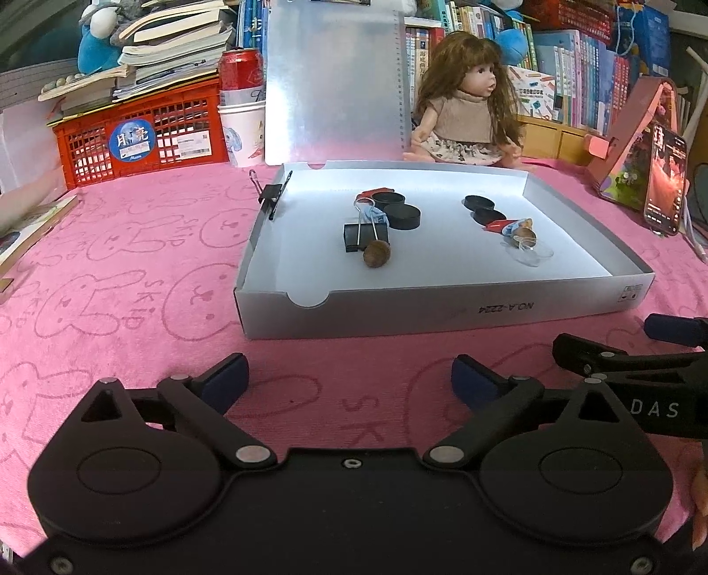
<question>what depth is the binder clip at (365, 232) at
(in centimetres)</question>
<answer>24.8 cm.</answer>
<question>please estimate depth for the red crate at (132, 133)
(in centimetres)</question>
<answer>44.7 cm.</answer>
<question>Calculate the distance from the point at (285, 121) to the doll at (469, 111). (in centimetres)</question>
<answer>28.2 cm.</answer>
